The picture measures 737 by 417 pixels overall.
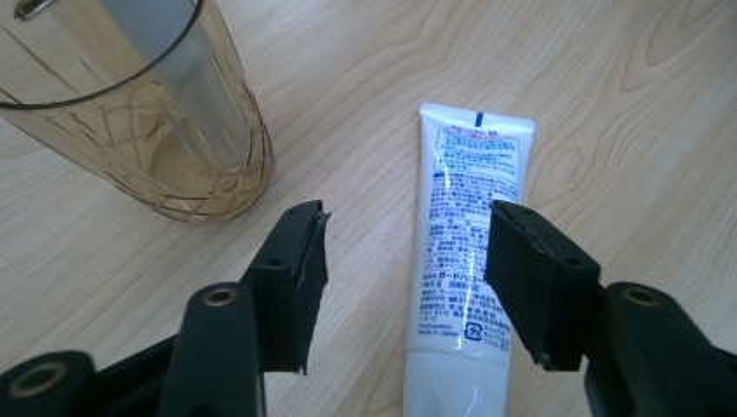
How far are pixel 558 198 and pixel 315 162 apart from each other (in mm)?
129

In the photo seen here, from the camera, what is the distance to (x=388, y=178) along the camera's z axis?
0.659 ft

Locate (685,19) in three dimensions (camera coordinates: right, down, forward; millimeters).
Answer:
(201, -120, 238)

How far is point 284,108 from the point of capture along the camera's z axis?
21.9 cm

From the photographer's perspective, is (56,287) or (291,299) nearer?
(291,299)

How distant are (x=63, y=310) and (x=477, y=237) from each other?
197 mm

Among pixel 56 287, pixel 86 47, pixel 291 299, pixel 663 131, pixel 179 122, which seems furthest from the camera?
pixel 663 131

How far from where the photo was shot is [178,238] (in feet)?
0.627

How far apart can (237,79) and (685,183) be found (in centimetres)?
22.6

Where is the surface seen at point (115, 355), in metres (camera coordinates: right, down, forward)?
(-0.116, 0.067, 0.171)

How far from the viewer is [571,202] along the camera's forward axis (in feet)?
0.635

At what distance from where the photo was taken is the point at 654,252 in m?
0.183

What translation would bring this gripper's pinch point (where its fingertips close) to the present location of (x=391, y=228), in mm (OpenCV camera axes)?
(2, 2, 77)

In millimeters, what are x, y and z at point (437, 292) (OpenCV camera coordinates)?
(29, 36, 162)

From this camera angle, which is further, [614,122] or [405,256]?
[614,122]

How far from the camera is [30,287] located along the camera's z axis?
0.183m

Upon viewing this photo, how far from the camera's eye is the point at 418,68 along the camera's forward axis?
228 millimetres

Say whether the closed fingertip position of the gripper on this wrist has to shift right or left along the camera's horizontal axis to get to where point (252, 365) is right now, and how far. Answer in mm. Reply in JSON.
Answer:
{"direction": "left", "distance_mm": 26}

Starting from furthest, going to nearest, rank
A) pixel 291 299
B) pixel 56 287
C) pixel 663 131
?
1. pixel 663 131
2. pixel 56 287
3. pixel 291 299

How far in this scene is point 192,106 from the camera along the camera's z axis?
0.410ft

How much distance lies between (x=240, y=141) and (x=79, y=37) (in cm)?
7.4

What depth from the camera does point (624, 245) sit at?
0.184 m

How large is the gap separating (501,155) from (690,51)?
6.17 inches

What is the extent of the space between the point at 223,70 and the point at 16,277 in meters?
0.157

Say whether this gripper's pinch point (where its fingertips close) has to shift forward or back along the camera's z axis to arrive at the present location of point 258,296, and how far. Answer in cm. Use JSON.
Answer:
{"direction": "back", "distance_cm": 4.2}

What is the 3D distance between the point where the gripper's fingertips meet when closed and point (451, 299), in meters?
0.059
